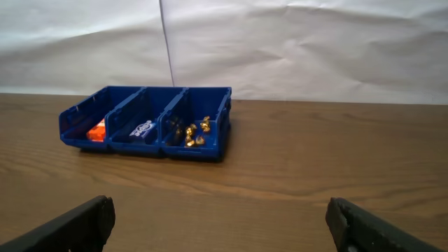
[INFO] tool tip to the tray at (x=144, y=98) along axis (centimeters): 38.3
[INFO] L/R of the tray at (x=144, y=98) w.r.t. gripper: left
